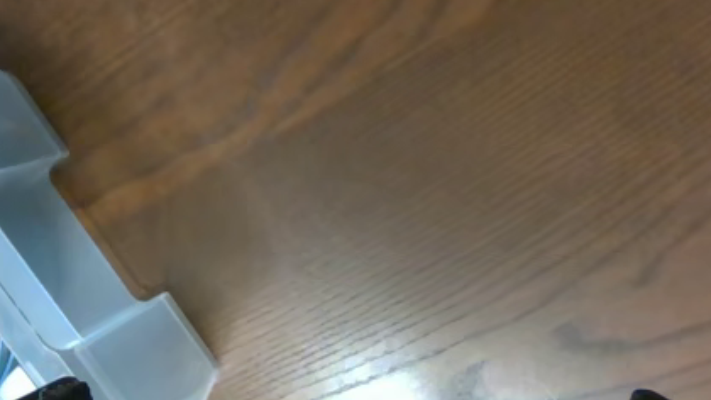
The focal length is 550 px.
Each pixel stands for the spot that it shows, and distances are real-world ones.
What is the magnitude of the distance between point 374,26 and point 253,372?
8.77 inches

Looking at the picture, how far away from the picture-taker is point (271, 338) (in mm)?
342

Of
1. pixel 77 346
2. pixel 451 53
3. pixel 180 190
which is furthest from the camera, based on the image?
pixel 180 190

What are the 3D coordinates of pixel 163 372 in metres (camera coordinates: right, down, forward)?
(-0.106, 0.095, 0.297)

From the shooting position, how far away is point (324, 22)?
1.012 feet

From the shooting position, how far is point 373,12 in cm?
30.5

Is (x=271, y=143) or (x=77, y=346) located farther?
(x=271, y=143)

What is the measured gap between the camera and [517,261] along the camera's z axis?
321 millimetres

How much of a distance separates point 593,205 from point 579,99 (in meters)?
0.060

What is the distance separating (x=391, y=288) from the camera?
1.082ft

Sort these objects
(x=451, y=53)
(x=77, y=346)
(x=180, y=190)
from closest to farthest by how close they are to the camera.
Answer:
(x=77, y=346) < (x=451, y=53) < (x=180, y=190)

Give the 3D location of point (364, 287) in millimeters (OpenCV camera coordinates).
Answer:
(6, 53, 331)

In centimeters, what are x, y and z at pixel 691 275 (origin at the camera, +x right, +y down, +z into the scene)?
(19.3, 4.3, 31.3)

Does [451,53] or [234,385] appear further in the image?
[234,385]

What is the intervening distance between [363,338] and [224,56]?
0.609 ft

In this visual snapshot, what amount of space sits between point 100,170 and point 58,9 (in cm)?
9.4

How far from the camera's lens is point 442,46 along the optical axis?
0.305 m

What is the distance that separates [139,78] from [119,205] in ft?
0.255

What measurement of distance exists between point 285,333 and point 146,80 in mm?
172

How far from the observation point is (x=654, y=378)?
12.80 inches

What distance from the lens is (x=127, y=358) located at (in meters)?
0.276

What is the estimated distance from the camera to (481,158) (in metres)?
0.313

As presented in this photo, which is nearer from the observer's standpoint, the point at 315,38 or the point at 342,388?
the point at 315,38
